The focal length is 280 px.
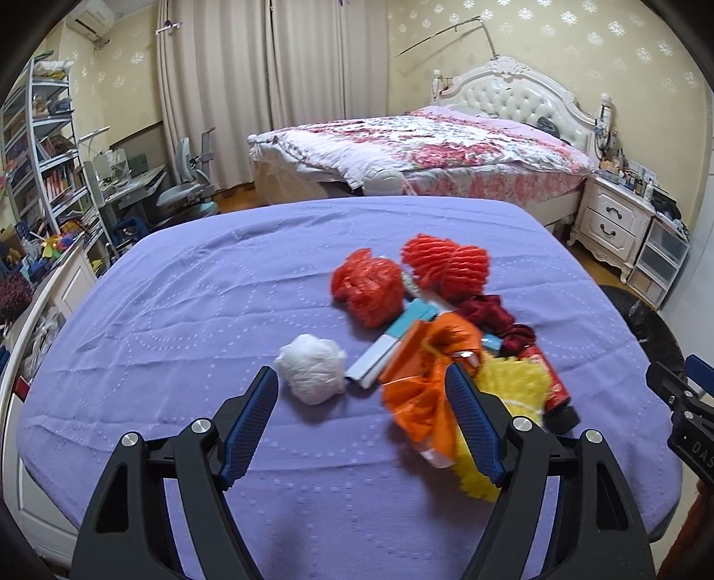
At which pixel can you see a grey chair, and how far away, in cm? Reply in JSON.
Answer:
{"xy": [187, 187], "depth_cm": 176.6}

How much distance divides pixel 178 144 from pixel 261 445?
2.367 m

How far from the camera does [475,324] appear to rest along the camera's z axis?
0.192 metres

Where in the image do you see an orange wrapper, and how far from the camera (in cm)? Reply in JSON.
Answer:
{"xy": [419, 392], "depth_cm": 13.9}

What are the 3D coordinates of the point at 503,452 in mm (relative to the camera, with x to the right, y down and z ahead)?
(40, 43, 61)

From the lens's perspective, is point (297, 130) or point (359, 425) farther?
point (297, 130)

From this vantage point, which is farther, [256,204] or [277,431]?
[256,204]

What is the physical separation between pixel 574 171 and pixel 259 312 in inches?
64.77

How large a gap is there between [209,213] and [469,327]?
7.559 feet

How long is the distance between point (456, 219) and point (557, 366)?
257 mm

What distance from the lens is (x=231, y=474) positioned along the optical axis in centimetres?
5.9

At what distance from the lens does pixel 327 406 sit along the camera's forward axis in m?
0.172

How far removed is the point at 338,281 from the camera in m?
0.237

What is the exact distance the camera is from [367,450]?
0.484 ft

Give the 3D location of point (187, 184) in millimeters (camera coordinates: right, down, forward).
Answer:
(-1451, -969, 1805)

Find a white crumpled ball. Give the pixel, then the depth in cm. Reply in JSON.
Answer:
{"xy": [312, 373], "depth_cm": 16.0}

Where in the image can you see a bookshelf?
(40, 147)

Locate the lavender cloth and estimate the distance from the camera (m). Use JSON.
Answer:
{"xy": [187, 312], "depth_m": 0.244}

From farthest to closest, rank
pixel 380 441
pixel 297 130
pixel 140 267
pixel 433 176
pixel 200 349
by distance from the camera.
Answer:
pixel 297 130 > pixel 433 176 > pixel 140 267 > pixel 200 349 > pixel 380 441

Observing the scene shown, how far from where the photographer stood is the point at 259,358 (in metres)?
0.202

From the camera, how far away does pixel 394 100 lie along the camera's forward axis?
2687 millimetres

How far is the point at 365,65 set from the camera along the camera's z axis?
7.321ft
